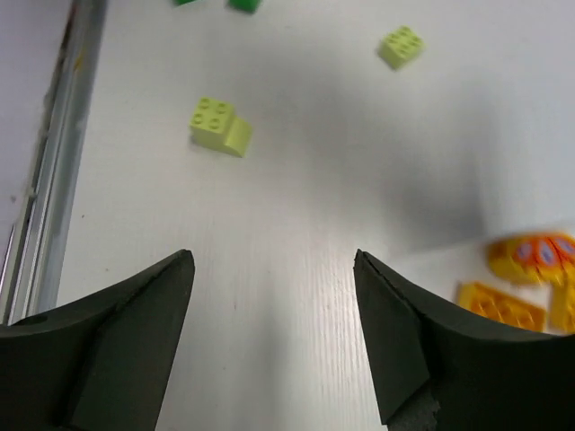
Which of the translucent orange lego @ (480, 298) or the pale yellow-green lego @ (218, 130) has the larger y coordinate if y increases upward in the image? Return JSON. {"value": "the pale yellow-green lego"}
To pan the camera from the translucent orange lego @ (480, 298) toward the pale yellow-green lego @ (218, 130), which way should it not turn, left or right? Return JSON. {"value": "right"}
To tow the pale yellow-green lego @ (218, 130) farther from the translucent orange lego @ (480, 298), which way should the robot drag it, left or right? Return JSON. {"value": "left"}
